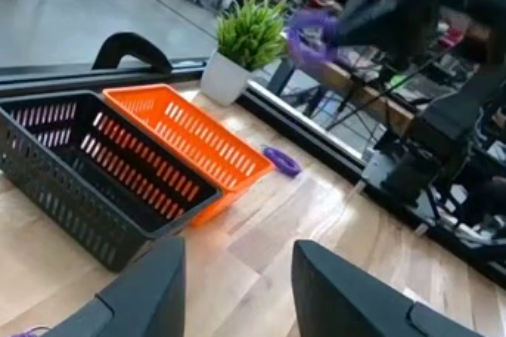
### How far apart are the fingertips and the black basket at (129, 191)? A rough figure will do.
About 32 cm.

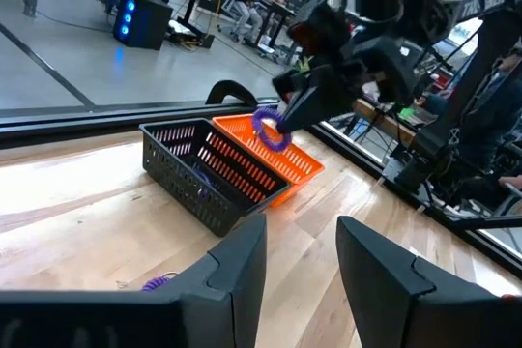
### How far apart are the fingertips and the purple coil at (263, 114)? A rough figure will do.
About 24 cm.

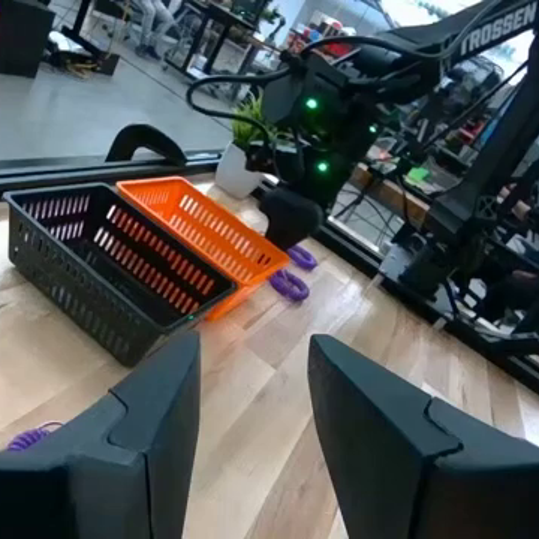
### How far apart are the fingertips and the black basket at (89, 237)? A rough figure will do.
About 35 cm.

